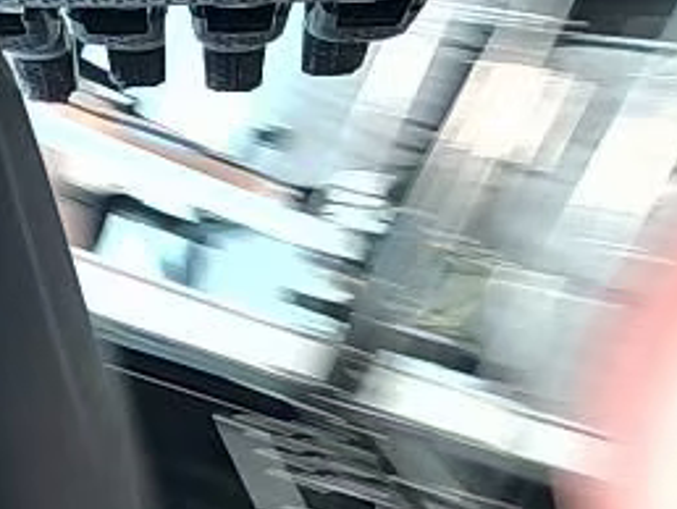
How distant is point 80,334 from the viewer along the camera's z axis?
6.8 centimetres

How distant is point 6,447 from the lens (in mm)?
57

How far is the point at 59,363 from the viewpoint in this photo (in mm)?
63

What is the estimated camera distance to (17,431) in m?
0.06

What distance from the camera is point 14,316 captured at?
58mm

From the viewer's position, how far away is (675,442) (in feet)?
0.93

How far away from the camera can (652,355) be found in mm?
288
